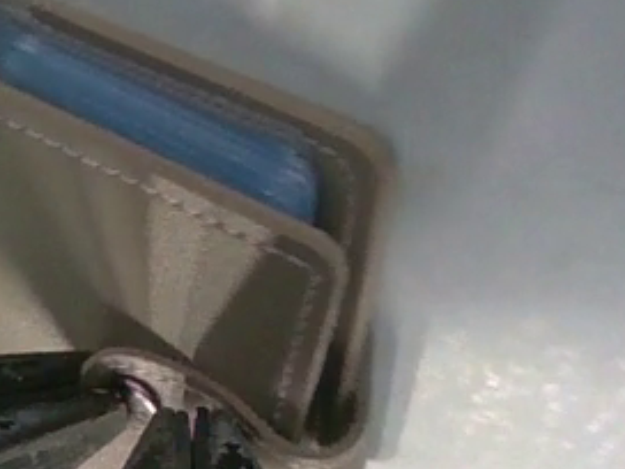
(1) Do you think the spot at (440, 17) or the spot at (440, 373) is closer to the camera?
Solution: The spot at (440, 17).
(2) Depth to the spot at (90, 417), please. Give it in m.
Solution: Roughly 0.145 metres.
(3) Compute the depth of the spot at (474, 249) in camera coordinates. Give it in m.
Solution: Roughly 0.122 metres.
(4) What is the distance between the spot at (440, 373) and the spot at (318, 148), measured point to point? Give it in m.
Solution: Roughly 0.037 metres.
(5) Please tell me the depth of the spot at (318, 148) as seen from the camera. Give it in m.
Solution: Roughly 0.122 metres.
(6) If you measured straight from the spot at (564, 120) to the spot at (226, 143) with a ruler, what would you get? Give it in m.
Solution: Roughly 0.042 metres.
